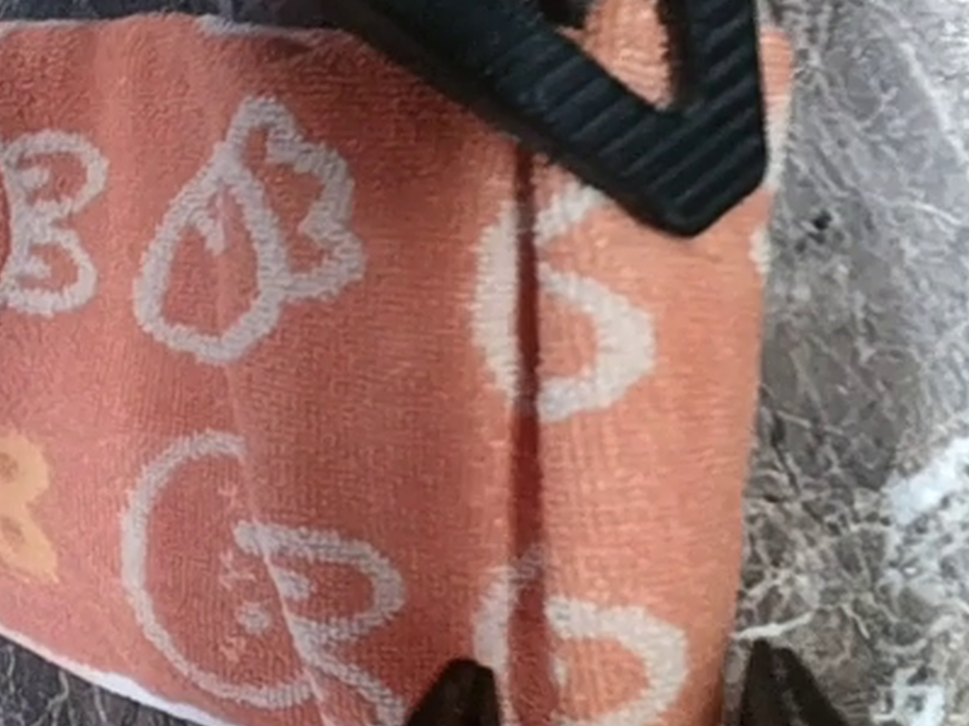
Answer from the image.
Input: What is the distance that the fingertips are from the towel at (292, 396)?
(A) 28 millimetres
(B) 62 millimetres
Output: B
